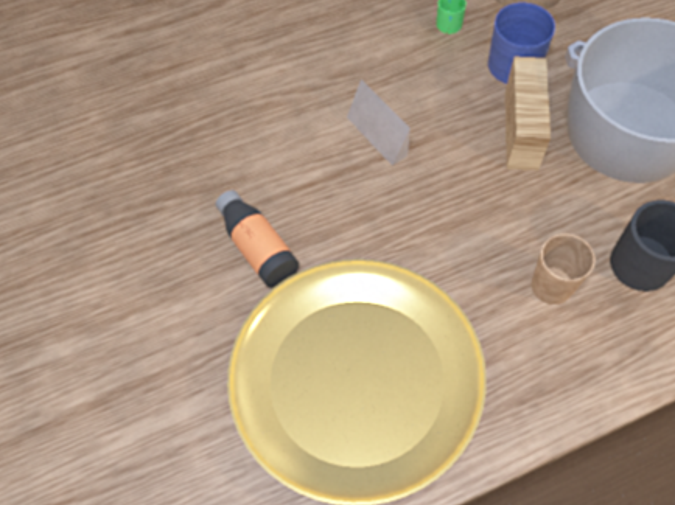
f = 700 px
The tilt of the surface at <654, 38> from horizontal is 87°.
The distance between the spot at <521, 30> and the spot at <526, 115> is 0.179 m.
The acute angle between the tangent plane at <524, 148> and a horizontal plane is 90°.
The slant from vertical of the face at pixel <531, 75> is 90°.
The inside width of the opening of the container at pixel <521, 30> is 0.072 m.
